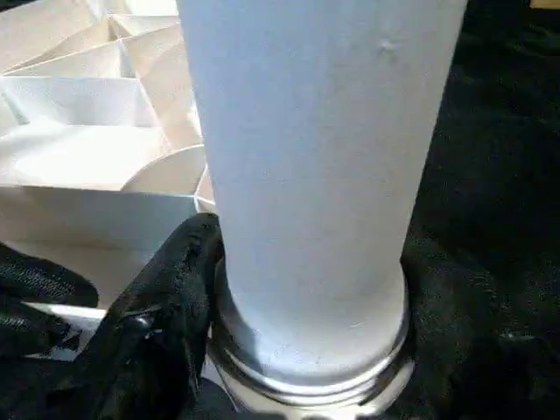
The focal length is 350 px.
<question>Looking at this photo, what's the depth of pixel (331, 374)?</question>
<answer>7.8 centimetres</answer>
